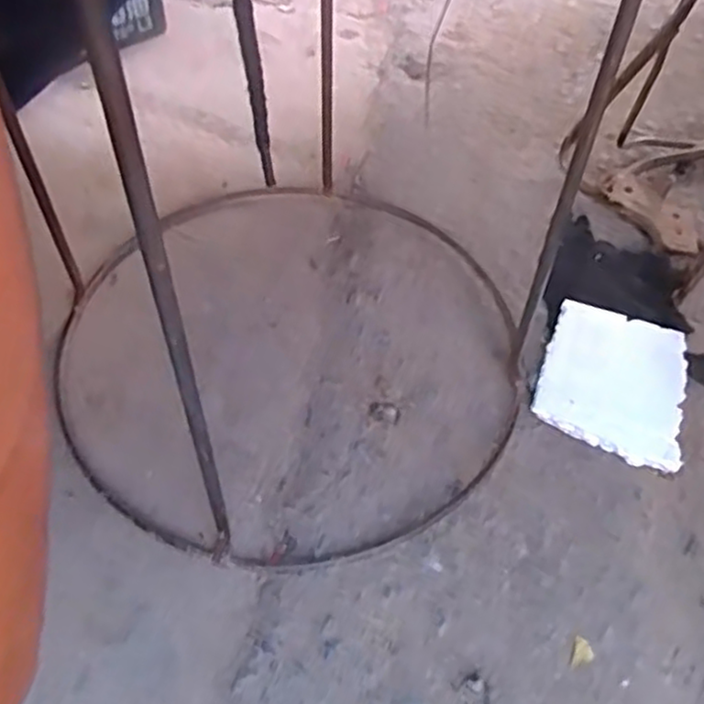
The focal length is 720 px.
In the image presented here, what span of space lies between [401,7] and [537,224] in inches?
14.06

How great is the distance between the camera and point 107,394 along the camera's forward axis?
0.511 meters

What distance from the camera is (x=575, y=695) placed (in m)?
0.413

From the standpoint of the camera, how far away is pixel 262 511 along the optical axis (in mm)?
473

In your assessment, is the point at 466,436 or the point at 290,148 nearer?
the point at 466,436

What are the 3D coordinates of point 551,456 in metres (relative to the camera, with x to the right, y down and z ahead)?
(0.141, 0.075, 0.511)

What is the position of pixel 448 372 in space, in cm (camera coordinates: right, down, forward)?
(7.2, 1.6, 54.1)

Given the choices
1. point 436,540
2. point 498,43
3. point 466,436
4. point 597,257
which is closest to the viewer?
point 436,540

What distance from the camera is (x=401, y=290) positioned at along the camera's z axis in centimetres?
58.7

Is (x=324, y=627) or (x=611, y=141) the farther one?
(x=611, y=141)

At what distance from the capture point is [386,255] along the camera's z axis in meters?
0.609

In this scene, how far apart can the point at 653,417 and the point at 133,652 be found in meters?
0.378

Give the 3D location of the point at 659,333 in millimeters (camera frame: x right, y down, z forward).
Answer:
(232, -14, 552)

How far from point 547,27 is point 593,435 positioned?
50.6 centimetres

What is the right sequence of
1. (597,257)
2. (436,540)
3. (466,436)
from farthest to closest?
(597,257), (466,436), (436,540)

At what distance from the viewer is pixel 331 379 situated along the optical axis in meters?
0.537

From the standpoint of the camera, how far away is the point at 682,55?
796mm

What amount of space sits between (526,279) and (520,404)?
12.7 cm

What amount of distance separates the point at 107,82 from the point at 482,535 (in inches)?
14.46

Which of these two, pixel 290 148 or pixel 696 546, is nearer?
pixel 696 546

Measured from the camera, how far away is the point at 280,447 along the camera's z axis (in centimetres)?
49.9

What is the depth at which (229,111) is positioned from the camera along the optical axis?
0.710 metres
